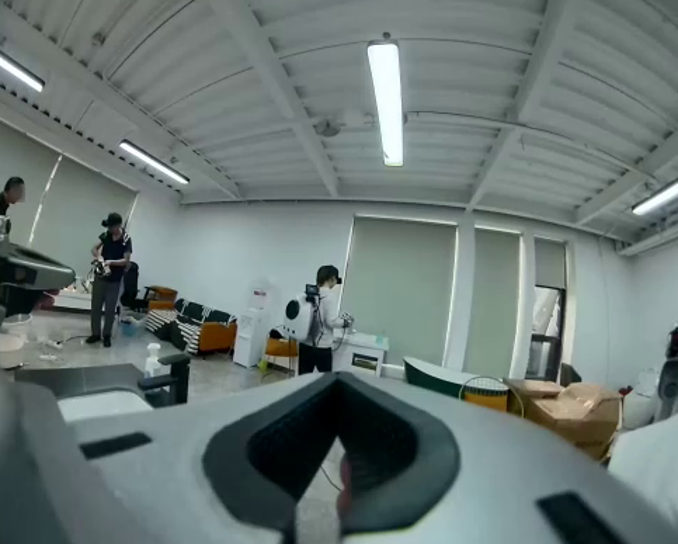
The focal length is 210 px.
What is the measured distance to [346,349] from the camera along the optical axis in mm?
2328

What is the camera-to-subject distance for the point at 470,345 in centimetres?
249.9

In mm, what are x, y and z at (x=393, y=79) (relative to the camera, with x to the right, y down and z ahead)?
(337, -1197, 1020)

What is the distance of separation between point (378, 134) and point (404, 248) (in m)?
1.612

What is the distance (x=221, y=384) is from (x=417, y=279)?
2.856m

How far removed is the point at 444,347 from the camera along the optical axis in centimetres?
263.0

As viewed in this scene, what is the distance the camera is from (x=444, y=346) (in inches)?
103.69

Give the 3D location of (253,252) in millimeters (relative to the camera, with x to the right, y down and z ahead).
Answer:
(-1458, -335, 3449)

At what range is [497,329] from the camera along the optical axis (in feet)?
8.039

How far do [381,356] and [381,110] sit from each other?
231.0 cm

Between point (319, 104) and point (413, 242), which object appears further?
point (413, 242)

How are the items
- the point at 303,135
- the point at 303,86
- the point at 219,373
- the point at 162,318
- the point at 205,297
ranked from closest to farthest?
the point at 303,86, the point at 303,135, the point at 219,373, the point at 162,318, the point at 205,297

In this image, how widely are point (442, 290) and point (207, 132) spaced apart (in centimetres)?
373.0

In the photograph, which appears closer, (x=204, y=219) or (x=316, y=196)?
(x=316, y=196)

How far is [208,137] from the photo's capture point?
7.107 feet

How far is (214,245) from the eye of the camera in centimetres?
368.1

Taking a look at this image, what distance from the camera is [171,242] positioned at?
13.169ft

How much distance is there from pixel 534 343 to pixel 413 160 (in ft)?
10.340

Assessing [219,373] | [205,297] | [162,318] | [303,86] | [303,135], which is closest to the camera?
[303,86]

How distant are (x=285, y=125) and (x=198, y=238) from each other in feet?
10.456

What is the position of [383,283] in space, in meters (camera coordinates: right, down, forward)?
(0.641, 0.162, 2.974)

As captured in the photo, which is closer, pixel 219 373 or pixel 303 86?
pixel 303 86

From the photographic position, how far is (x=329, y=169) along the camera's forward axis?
99.80 inches
